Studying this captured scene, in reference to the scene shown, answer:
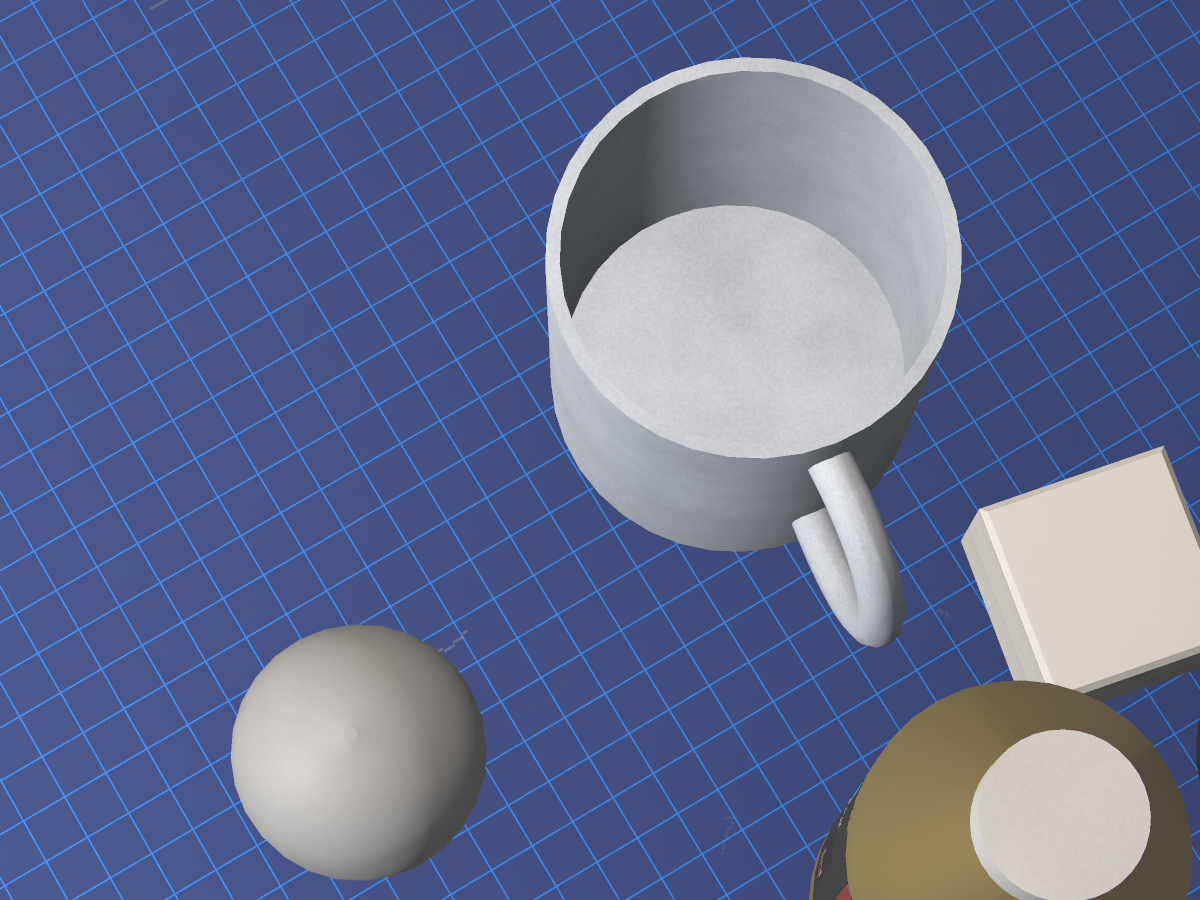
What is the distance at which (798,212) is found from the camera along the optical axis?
0.78 meters

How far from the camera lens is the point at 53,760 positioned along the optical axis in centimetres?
76.2

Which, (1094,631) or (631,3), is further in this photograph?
(631,3)

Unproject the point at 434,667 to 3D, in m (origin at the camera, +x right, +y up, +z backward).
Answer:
(-0.036, -0.048, -0.722)

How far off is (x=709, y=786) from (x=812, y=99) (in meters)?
0.16

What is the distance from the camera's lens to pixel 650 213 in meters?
0.78

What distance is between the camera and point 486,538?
2.537ft

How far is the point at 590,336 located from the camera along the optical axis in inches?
30.71

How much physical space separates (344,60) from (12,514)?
0.445 ft

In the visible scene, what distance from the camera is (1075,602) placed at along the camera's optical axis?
2.394 ft

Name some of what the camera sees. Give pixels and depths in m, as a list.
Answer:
- bottle (1011, 807): 0.573 m
- ball (359, 752): 0.705 m

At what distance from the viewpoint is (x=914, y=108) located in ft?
2.62

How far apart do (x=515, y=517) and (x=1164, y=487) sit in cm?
15.1

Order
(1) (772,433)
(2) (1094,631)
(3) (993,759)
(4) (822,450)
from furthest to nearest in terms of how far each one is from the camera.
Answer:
(1) (772,433) → (2) (1094,631) → (4) (822,450) → (3) (993,759)

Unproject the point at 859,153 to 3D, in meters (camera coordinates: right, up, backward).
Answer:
(0.057, 0.065, -0.720)

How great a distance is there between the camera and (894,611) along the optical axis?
0.70 metres

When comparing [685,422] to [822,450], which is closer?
[822,450]

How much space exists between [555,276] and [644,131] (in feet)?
0.15
